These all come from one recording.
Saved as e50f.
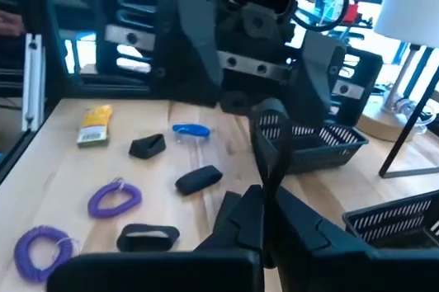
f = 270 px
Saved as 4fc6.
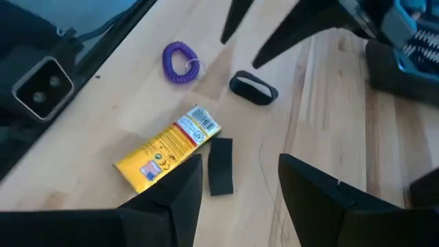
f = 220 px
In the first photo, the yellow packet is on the left.
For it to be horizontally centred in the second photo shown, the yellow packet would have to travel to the right.
